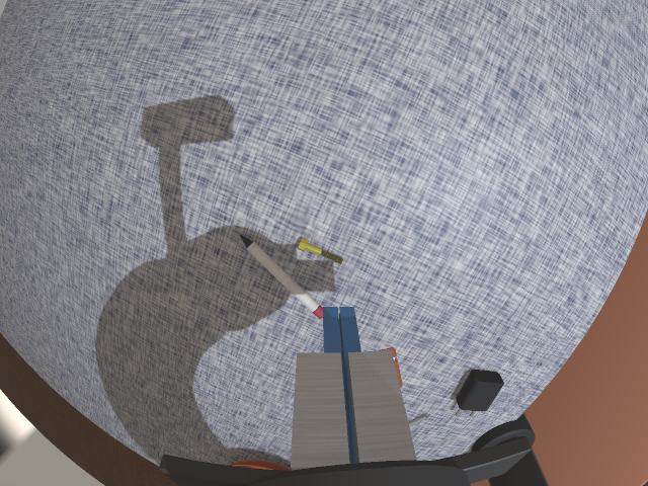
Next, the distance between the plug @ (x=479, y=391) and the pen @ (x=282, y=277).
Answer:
8.8 inches
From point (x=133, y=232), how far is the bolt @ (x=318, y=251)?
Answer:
7.7 inches
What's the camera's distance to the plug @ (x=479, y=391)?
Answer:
9.7 inches
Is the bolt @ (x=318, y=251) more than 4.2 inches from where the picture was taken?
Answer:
yes
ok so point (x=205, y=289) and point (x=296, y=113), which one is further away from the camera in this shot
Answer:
point (x=205, y=289)
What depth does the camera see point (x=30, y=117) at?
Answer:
9.8 inches
